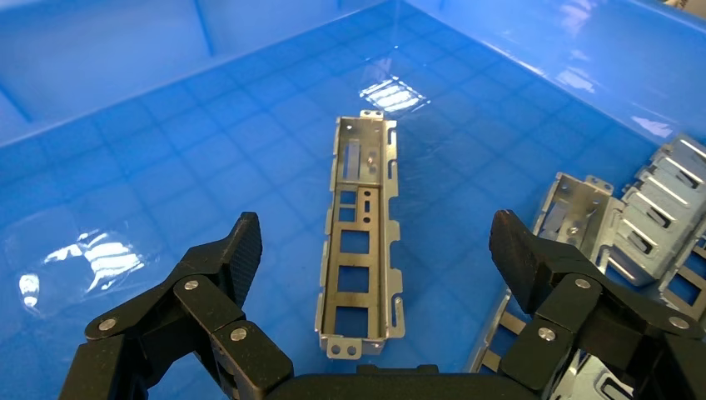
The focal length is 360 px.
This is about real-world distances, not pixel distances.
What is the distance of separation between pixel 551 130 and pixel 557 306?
196 millimetres

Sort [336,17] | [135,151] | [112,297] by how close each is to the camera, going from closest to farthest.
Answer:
1. [112,297]
2. [135,151]
3. [336,17]

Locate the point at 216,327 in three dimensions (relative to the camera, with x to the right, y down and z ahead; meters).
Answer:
(-0.033, 0.030, 0.087)

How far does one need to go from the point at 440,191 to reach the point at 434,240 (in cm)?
3.5

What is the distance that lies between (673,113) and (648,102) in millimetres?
15

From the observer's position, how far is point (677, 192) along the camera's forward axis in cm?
19.7

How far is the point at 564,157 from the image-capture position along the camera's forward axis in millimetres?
236

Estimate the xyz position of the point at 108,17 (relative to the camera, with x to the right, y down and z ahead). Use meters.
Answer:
(-0.151, -0.114, 0.220)

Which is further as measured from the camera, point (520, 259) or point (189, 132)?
point (189, 132)

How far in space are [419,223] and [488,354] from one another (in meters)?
0.075

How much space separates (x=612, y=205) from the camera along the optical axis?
178mm

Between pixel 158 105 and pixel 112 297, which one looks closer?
pixel 112 297

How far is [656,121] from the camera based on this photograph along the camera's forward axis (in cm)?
24.0

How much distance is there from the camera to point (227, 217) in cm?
20.4

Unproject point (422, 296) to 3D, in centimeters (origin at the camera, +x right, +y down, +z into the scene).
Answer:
(3.4, 4.5, 17.8)

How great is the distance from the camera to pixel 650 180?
0.203m

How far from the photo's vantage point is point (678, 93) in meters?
0.228

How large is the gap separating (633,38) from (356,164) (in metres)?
0.199

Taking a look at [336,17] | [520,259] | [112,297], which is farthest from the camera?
[336,17]

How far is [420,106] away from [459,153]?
0.052 meters

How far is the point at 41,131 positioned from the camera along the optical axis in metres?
0.234

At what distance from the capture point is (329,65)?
289 millimetres

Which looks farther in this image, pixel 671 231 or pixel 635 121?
pixel 635 121
